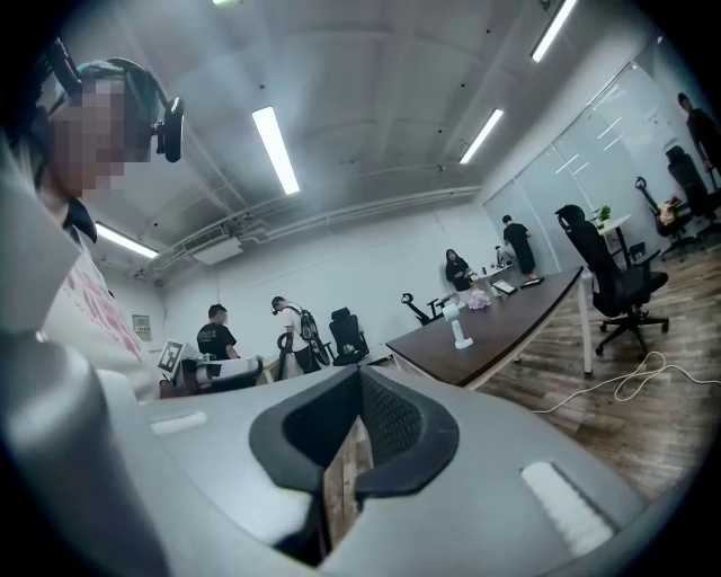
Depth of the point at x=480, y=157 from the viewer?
2.90 m
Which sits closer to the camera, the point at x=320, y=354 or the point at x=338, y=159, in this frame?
the point at x=320, y=354
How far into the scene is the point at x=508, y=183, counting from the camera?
2.63 m
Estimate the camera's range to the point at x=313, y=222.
2.88 m
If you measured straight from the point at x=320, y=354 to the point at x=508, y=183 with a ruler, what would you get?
4.87 m
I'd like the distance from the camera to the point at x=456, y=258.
3.17 m
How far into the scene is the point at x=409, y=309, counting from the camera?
3.10 m
